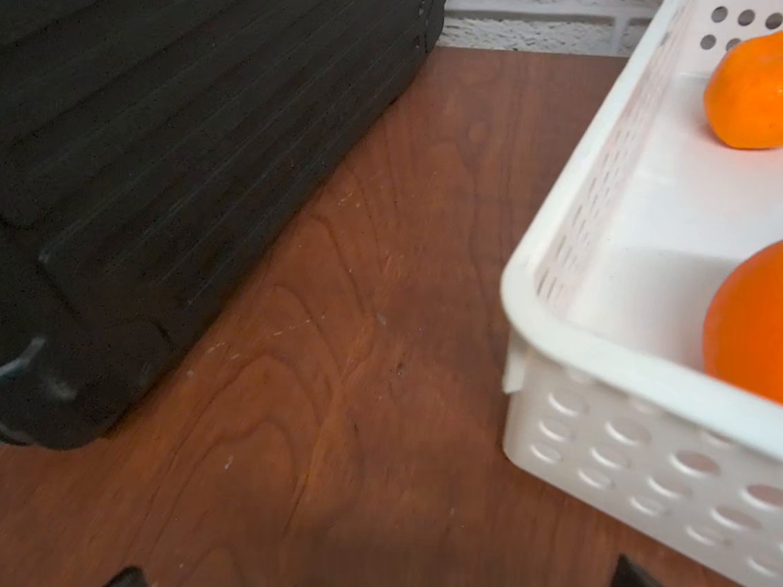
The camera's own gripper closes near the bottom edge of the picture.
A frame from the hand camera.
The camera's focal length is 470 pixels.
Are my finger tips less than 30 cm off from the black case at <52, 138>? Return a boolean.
True

